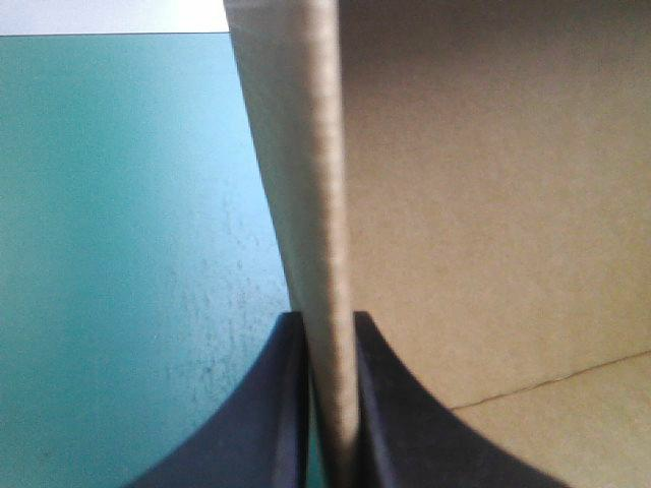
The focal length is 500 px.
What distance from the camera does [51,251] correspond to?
39.1 cm

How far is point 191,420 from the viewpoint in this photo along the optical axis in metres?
0.353

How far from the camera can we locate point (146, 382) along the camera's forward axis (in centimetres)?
36.0

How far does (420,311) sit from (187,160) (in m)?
0.306

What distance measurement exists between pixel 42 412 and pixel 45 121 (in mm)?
242

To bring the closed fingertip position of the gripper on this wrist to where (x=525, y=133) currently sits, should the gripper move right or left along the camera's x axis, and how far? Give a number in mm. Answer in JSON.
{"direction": "right", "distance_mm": 72}

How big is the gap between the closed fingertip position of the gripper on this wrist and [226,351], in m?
0.275

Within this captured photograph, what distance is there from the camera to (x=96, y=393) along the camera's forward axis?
1.154 ft

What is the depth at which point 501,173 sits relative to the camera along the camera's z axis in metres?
0.187

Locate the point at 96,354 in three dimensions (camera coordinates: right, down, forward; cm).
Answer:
(-16.1, 9.7, 36.3)

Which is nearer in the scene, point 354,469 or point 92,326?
point 354,469

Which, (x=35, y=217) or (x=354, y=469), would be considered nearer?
(x=354, y=469)

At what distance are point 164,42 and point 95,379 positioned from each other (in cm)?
32.2

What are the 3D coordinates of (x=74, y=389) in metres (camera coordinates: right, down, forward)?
(-0.170, 0.118, 0.351)

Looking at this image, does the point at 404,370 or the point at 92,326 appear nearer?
the point at 404,370

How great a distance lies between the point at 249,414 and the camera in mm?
77

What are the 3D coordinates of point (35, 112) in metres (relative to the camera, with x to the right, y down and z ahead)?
(-0.249, -0.093, 0.442)

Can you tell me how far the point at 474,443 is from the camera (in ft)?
0.218

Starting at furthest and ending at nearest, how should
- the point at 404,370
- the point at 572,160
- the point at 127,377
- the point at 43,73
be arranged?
the point at 43,73
the point at 127,377
the point at 572,160
the point at 404,370

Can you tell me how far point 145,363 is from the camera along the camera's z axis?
366mm

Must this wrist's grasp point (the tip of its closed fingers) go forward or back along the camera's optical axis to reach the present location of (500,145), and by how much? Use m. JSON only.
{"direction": "forward", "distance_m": 0.064}

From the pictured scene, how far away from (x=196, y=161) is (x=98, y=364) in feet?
0.603

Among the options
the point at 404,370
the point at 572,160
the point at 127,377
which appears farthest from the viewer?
the point at 127,377

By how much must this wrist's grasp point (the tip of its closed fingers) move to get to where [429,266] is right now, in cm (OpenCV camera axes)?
(4.0, -1.3, 7.4)

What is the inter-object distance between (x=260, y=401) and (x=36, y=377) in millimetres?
338

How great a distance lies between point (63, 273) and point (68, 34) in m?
0.246

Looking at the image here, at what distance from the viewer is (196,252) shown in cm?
40.9
